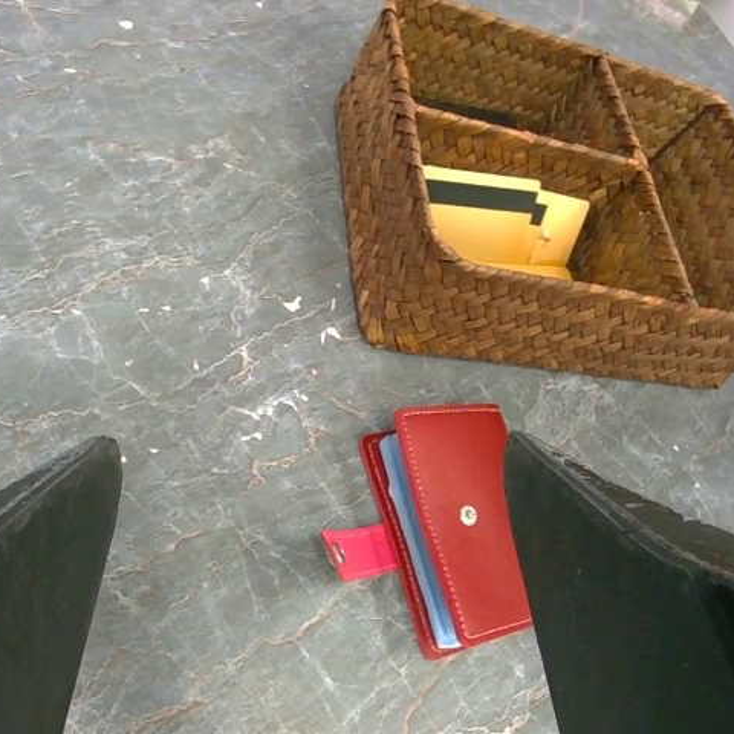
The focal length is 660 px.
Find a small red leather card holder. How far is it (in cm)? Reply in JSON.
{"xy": [450, 435], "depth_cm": 30.9}
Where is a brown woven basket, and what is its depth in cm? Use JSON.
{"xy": [491, 64], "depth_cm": 41.3}
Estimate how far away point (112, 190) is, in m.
0.332
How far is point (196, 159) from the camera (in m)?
0.360
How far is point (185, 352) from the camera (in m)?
0.307
